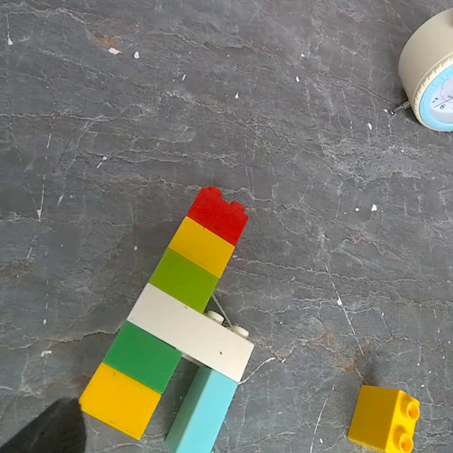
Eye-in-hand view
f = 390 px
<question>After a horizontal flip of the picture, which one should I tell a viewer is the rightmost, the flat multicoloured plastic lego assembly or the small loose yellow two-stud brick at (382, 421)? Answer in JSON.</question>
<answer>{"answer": "the flat multicoloured plastic lego assembly"}</answer>
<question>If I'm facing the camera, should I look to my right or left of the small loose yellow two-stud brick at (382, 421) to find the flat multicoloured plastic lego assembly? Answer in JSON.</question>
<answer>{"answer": "right"}</answer>
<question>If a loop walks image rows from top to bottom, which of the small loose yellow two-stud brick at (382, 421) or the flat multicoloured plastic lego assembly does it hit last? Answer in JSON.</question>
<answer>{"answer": "the small loose yellow two-stud brick"}</answer>
